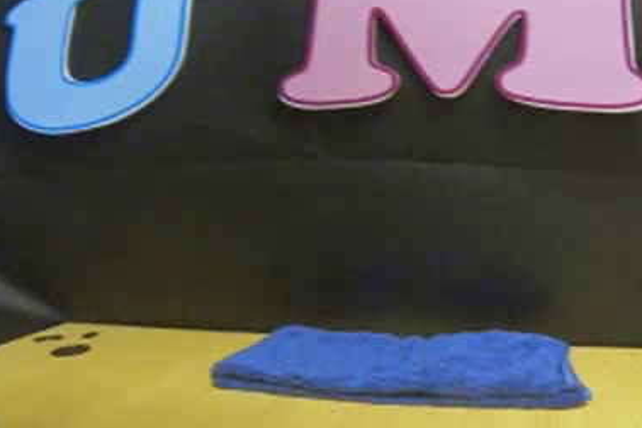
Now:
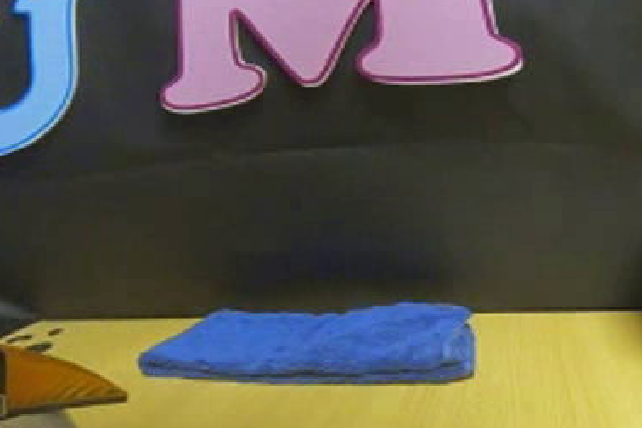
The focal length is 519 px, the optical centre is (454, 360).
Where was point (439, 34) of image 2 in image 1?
[580, 62]
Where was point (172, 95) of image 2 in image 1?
[292, 88]
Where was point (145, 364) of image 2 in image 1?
[220, 375]
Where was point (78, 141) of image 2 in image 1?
[168, 126]
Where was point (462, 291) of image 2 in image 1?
[545, 322]
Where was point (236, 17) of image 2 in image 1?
[377, 16]
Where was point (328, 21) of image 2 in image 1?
[473, 33]
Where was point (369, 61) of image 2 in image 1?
[508, 80]
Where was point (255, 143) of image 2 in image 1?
[366, 149]
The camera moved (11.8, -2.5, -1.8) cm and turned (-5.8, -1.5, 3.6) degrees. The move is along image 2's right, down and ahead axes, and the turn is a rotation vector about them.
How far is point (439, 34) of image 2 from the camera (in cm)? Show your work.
Same point in image 1: (580, 62)
Lens distortion: too large to triangulate
Estimated depth ≈ 38.7 cm
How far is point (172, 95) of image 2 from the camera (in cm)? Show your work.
Same point in image 1: (292, 88)
Lens distortion: too large to triangulate
Estimated depth ≈ 41.7 cm
